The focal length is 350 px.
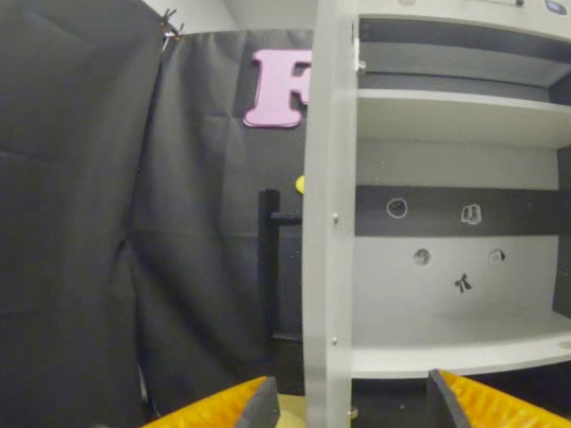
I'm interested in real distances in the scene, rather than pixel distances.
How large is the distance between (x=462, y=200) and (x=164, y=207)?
31.64 inches

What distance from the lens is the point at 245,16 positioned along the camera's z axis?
2.327 m

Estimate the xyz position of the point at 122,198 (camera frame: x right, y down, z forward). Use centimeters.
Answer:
(-49.0, -5.1, 93.6)

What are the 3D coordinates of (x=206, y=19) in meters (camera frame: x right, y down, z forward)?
(-0.602, -1.475, 1.925)

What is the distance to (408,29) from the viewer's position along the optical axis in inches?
18.93

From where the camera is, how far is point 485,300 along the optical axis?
66.2cm

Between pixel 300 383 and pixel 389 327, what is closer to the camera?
pixel 389 327

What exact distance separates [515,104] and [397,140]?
11.78 inches

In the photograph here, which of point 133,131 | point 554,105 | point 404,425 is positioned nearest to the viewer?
point 554,105

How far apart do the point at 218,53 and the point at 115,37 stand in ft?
1.261

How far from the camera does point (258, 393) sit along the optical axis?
0.134 metres

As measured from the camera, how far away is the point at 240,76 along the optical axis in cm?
105.3

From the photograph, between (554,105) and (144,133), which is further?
(144,133)

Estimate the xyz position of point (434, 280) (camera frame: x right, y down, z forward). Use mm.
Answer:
(323, 171, 685)

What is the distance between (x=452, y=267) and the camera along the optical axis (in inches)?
26.58

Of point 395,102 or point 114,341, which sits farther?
point 114,341

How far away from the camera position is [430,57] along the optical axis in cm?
58.5

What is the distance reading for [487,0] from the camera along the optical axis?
0.400 meters

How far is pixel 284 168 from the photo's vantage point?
3.276 ft

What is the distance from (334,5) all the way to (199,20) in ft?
7.034

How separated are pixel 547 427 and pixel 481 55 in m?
0.712

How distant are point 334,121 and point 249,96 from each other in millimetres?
908

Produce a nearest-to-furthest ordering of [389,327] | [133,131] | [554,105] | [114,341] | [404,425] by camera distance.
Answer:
1. [554,105]
2. [404,425]
3. [389,327]
4. [114,341]
5. [133,131]
